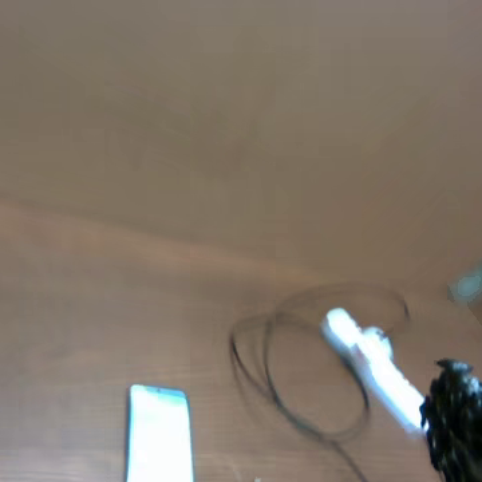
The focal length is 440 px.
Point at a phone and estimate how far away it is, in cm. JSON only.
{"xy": [158, 423], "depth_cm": 50.7}
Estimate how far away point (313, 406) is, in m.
0.632
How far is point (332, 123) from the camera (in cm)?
66.8
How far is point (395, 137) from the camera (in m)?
0.704
